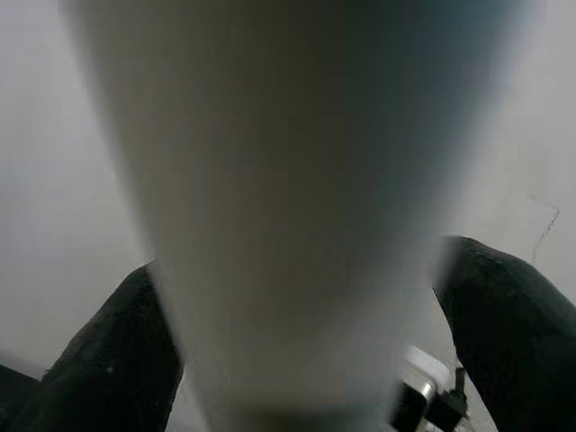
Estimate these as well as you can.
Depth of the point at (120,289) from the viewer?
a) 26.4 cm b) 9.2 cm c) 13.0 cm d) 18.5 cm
b
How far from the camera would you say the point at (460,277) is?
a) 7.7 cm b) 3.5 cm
a
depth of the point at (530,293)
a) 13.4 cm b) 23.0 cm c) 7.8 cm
c
